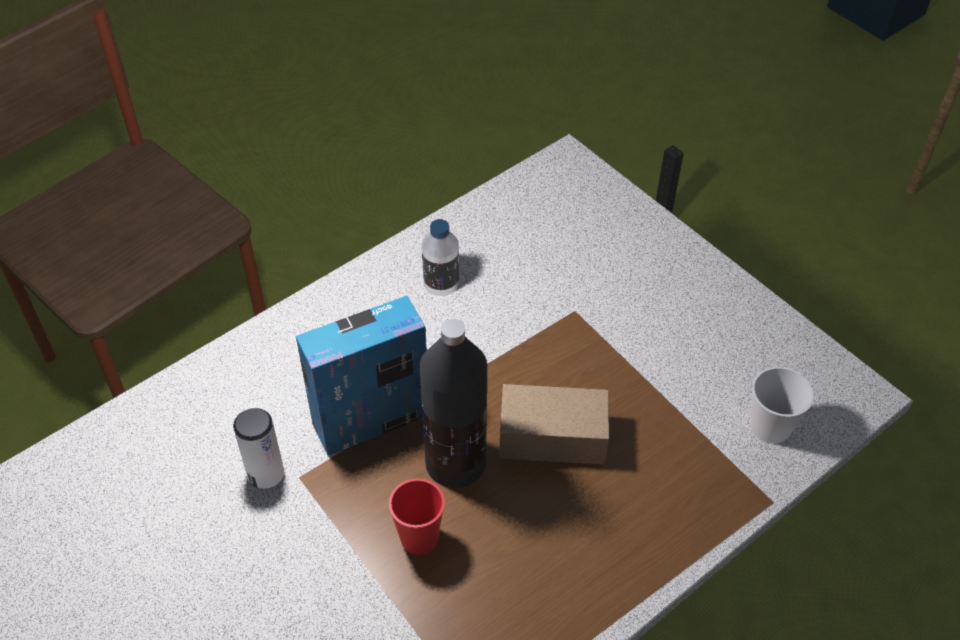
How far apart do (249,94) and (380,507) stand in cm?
212.8

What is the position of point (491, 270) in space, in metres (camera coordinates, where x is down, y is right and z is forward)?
(-0.082, 0.019, 1.913)

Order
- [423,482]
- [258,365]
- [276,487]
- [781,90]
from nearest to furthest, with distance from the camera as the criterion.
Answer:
[423,482]
[276,487]
[258,365]
[781,90]

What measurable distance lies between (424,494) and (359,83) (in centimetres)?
217.0

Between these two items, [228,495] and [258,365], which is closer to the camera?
[228,495]

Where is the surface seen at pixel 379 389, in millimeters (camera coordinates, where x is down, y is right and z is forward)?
(97, -141, 1623)

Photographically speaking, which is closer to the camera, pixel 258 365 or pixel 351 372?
pixel 351 372

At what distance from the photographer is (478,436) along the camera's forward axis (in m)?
1.575

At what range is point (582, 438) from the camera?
1.629 m

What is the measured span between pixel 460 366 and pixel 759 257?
1.791m

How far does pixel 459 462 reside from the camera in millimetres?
1600

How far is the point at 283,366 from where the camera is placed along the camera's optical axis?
5.863 feet

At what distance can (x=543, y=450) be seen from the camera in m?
1.660

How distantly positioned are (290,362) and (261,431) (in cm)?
25.4

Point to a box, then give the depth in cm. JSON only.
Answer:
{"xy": [554, 424], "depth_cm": 164.0}

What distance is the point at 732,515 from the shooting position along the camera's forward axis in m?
1.628

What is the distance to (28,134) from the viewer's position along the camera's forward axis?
242.3 cm

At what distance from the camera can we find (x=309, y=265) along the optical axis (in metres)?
3.037
